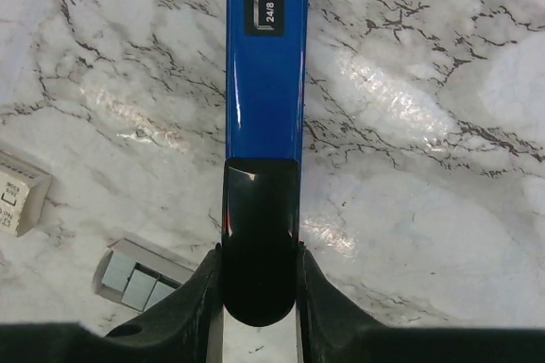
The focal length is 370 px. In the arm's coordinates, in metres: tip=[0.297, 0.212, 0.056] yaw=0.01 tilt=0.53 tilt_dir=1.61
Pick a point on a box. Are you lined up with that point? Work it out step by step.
Box: pixel (9, 187)
Going straight down, the gripper lands at: (263, 257)
Gap right in the image: about -0.117 m
Gap up in the image: about 0.023 m
Image right, in the arm's axes = (cos(yaw), sin(yaw)) = (cos(0.01), sin(0.01)) = (1.000, 0.010)
Image up, in the arm's axes = (-sin(yaw), cos(yaw)) = (-0.010, 1.000)
Move = gap right * image right + gap up * image up = -0.117 * (1.000, 0.010) + 0.023 * (-0.010, 1.000) = (-0.117, 0.022) m
Target = tip + move = (0.297, 0.212) + (-0.117, 0.022) = (0.180, 0.234) m
Length of the move = sqrt((-0.117)^2 + 0.022^2) = 0.119 m
Lined up (within 0.02 m)? 0.119 >= 0.02, so no
